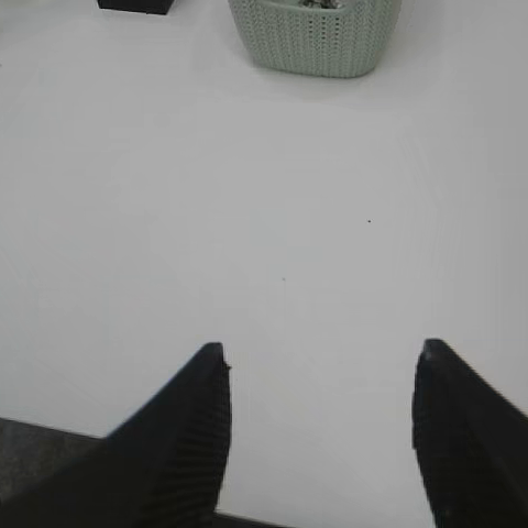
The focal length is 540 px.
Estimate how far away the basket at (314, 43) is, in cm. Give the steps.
Physical size ≈ 12.6 cm
Edge pixels: (241, 39), (388, 39)
Size in pixels = 388 − 241 = 147 px
Distance = focal length × physical size / size in pixels = 540 × 12.6 / 147 = 46.3 cm
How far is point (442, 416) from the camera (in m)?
0.097
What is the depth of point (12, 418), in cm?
32.6
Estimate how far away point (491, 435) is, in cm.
8.0
